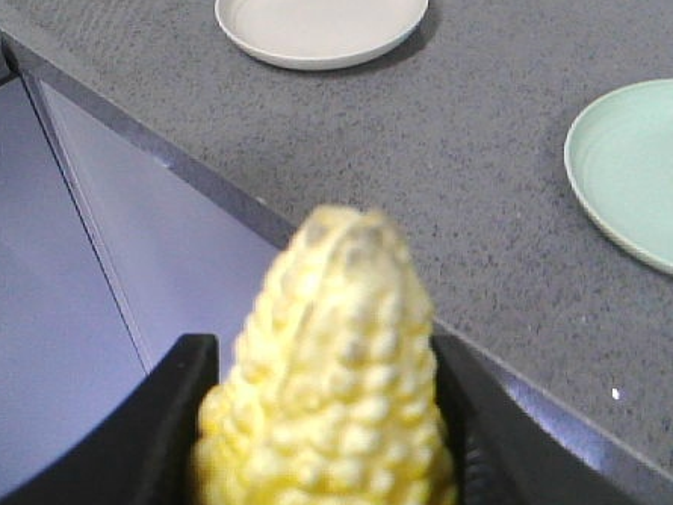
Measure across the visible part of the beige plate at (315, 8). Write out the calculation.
Physical size ≈ 19.6 cm
Edge pixels: (213, 8), (428, 8)
Apparent size = 428 - 213 = 215 px
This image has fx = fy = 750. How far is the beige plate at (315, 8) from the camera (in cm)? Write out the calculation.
Depth = focal length × physical size / apparent size = 750 × 19.6 / 215 = 68.4 cm
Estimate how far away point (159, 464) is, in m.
0.081
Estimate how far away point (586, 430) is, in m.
0.416
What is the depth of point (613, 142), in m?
0.548
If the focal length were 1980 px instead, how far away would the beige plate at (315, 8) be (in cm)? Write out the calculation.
Depth = focal length × physical size / apparent size = 1980 × 19.6 / 215 = 180.5 cm
